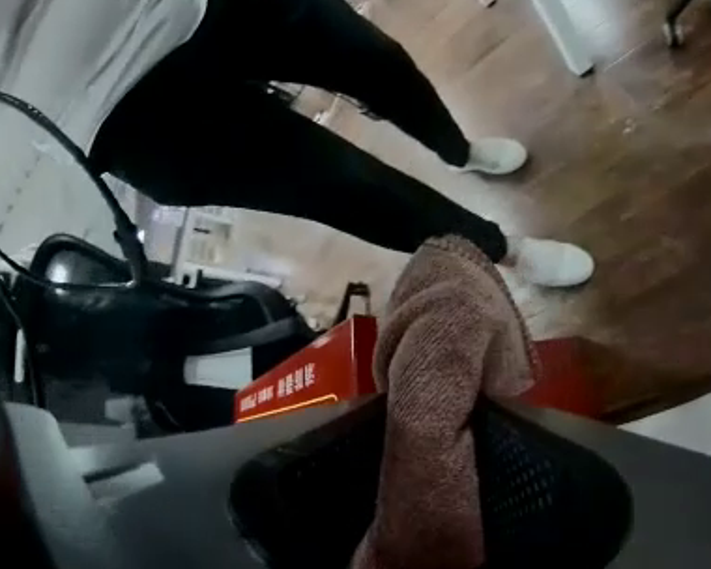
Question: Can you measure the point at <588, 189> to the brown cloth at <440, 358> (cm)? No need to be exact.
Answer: 65 cm

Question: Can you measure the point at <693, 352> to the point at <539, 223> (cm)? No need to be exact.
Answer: 44 cm

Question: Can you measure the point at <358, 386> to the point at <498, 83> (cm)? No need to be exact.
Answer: 99 cm

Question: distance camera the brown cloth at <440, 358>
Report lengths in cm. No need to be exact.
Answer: 9 cm

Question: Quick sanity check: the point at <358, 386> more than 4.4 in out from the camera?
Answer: yes

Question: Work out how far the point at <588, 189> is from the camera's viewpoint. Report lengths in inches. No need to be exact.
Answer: 18 in

